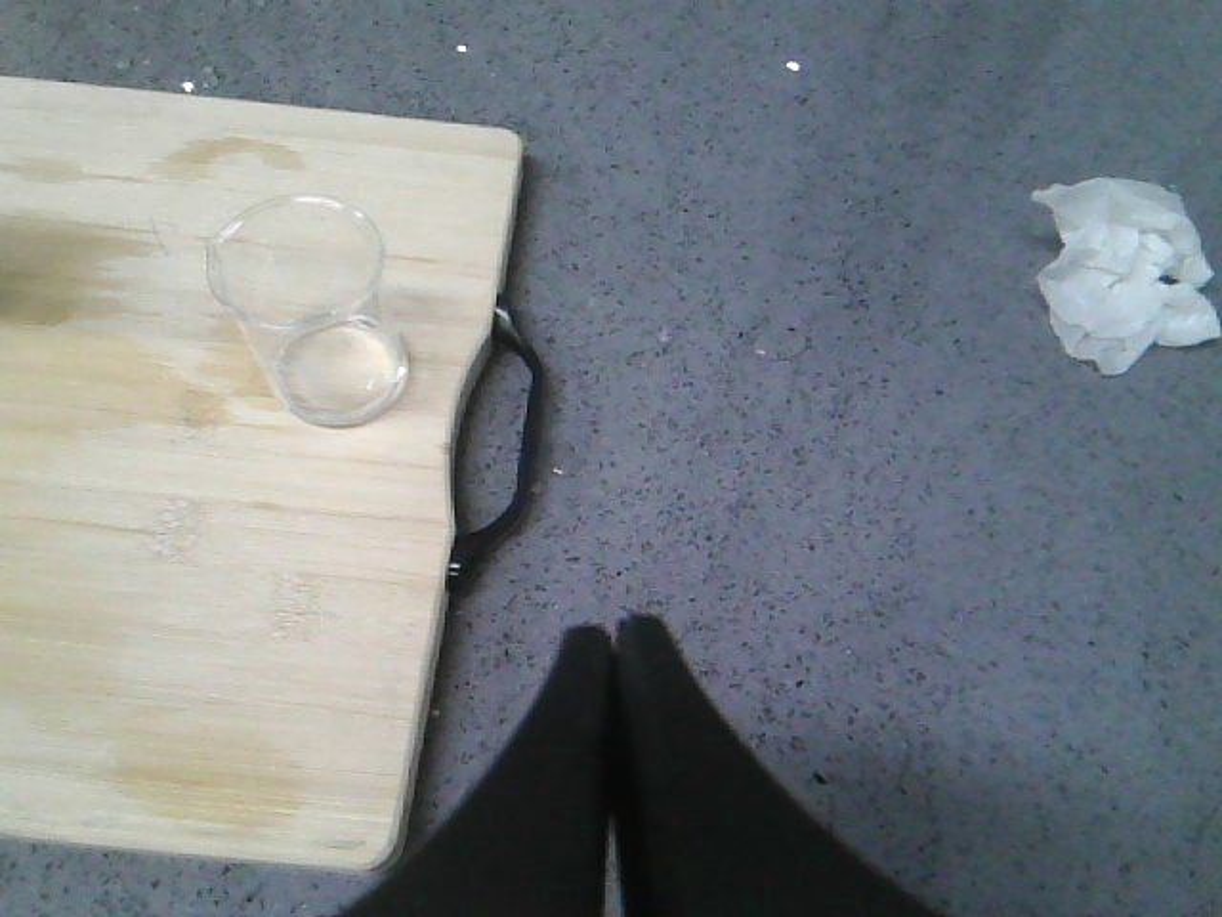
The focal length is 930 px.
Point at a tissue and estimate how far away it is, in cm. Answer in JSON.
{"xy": [1121, 285], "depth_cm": 36.2}
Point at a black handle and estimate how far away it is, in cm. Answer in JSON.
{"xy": [472, 545], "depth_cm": 29.9}
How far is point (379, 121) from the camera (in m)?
0.38
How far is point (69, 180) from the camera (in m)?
0.36
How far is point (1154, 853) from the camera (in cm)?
27.8
